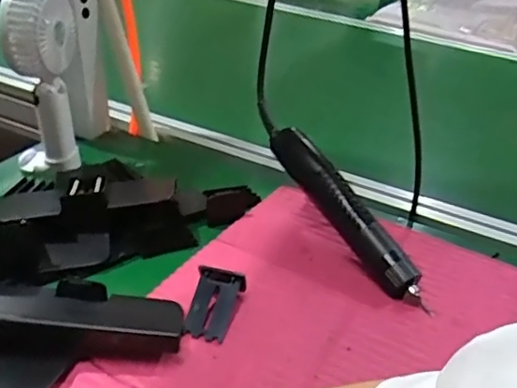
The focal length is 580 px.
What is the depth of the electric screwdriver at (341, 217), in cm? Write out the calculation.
Opposite edges: (278, 129), (426, 311)
True size parallel to the image plane ≈ 21.6 cm
Apparent size = √((426 − 278)² + (311 − 129)²) = 235 px
Depth = focal length × true size ÷ apparent size = 580 × 21.6 ÷ 235 = 53.3 cm
